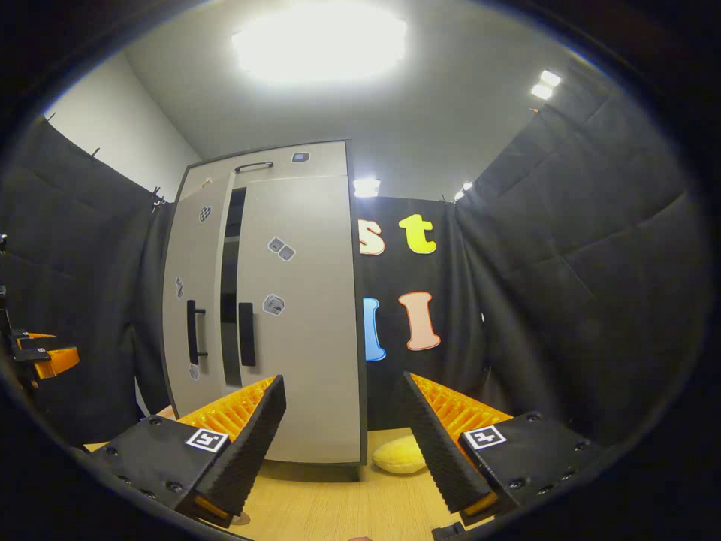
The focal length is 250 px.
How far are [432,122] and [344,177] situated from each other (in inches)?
71.54

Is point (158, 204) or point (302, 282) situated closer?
point (302, 282)

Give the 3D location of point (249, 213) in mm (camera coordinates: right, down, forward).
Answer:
(-244, -146, 482)

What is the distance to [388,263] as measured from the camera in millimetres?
1111

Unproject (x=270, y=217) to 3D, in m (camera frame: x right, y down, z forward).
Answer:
(-0.193, -0.132, 0.484)

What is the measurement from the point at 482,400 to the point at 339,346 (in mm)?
966

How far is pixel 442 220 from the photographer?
1.272 meters

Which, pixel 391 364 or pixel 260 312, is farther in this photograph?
pixel 391 364

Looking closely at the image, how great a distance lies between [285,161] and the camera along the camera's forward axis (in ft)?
2.009

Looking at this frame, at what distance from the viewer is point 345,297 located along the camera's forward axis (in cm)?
47.1

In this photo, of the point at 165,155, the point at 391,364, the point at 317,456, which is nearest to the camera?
the point at 317,456

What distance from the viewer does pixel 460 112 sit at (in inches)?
59.13

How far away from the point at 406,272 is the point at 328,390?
790 millimetres

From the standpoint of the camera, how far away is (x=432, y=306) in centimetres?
108.0

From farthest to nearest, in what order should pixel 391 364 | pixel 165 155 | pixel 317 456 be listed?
pixel 165 155
pixel 391 364
pixel 317 456

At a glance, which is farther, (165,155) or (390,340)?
(165,155)

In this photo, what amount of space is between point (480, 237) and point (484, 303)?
35.7 centimetres

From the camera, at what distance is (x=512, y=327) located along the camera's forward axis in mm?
851

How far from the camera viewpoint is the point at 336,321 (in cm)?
45.6

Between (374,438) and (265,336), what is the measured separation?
792mm

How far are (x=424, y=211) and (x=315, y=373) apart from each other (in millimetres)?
1132

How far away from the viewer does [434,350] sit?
3.346ft

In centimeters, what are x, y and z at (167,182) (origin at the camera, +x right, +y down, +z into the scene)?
(-184.8, -100.7, 162.6)
